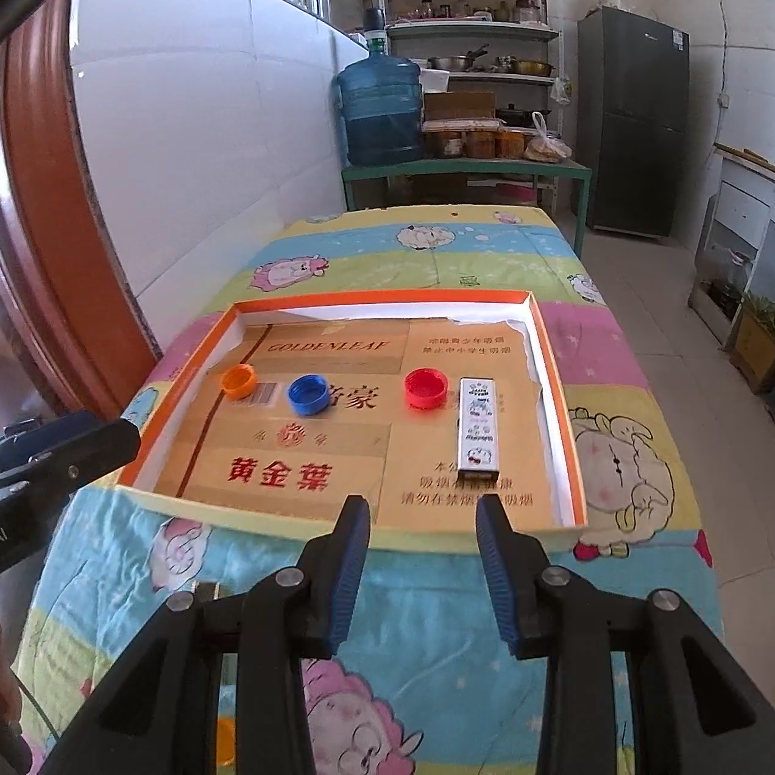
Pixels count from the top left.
Measure the width of the red cap at pixel (424, 385) from the image. Answer in millimetres. Format: JSON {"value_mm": 31}
Estimate depth: the pastel cartoon blanket at pixel (424, 691). Answer in millimetres. Format: JSON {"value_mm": 142}
In the actual world, the pastel cartoon blanket at pixel (424, 691) is how far from the red cap at pixel (424, 385)? Answer in millimetres. Format: JSON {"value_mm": 200}
Tell me the distance from the viewpoint to the red cap at pixel (424, 385). Answer in millimetres. Format: JSON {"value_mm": 273}
